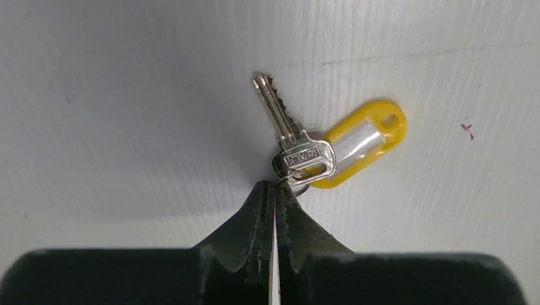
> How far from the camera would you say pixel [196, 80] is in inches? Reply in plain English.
Pixel [196, 80] lies at roughly 4.8 inches from the camera.
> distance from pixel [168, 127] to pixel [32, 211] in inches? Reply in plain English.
The distance from pixel [168, 127] to pixel [32, 211] is 3.0 inches.
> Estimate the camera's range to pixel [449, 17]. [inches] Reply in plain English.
Looking through the camera, pixel [449, 17] is about 4.5 inches away.
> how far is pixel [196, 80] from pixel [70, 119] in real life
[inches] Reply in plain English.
Pixel [70, 119] and pixel [196, 80] sit about 1.9 inches from each other.
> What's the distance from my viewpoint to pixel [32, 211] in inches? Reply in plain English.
Measured from the camera, pixel [32, 211] is 6.0 inches away.
